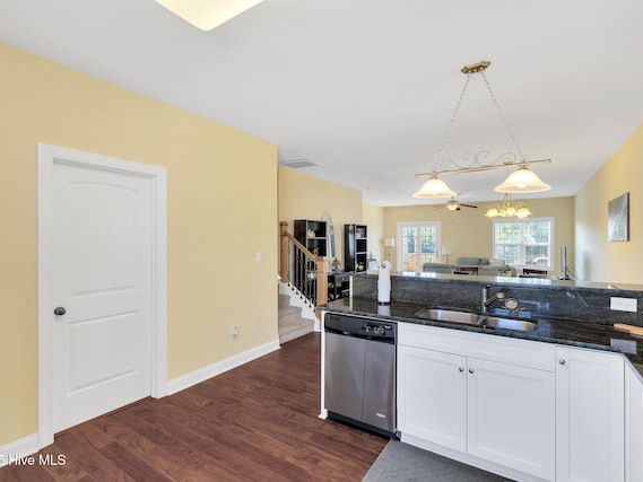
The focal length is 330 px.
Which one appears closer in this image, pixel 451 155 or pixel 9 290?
pixel 9 290

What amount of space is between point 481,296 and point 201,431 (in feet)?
7.57

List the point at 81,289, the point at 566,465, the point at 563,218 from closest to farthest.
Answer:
the point at 566,465 < the point at 81,289 < the point at 563,218

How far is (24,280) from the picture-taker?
2221 millimetres

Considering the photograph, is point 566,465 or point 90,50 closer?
point 566,465

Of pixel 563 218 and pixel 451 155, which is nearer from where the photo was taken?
pixel 451 155

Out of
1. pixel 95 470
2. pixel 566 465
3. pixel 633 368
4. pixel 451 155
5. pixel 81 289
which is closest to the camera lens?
pixel 633 368

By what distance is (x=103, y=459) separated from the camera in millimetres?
2159

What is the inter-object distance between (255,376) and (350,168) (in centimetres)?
368

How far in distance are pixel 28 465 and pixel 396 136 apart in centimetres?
420

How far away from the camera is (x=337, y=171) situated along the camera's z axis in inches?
233

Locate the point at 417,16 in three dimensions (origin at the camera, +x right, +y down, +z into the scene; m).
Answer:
(0.52, -1.22, 1.80)

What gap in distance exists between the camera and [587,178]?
6.30m

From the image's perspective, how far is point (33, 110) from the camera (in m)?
2.25

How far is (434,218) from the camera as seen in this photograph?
35.8ft

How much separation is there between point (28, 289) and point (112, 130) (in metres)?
1.31

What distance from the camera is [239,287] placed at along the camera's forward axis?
12.4 feet

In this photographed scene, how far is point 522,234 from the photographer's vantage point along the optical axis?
31.8ft

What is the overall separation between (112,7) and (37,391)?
2.44 metres

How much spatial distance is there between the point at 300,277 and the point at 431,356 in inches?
147

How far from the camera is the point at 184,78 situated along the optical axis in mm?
2541

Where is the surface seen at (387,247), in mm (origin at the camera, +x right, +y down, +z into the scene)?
(2263, 232, 11464)

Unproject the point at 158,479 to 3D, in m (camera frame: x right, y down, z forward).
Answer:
(-0.97, 1.42, 1.99)
